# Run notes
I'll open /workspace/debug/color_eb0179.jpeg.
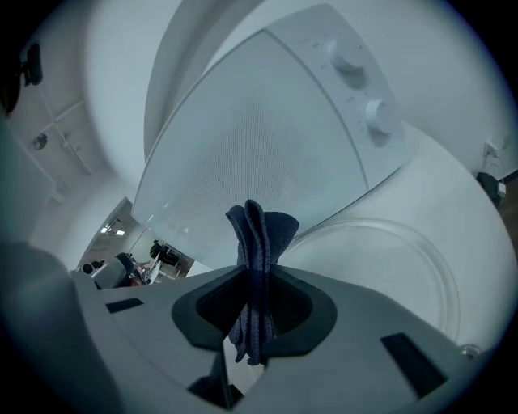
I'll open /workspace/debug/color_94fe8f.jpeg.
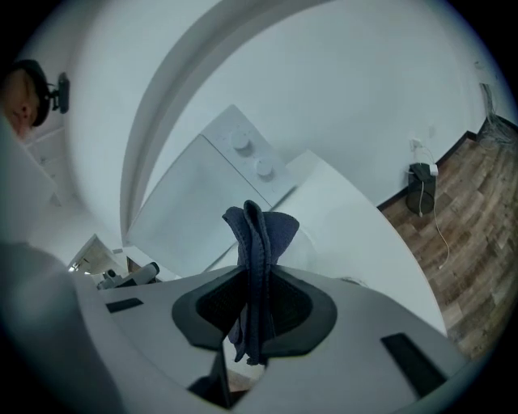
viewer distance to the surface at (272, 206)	30.9 cm
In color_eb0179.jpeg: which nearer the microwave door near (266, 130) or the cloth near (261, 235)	the cloth
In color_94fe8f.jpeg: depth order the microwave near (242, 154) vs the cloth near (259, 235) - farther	the microwave
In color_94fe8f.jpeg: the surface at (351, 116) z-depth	43.8 cm
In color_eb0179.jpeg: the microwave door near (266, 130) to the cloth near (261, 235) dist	10.0 cm
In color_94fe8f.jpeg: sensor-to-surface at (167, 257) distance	28.6 cm
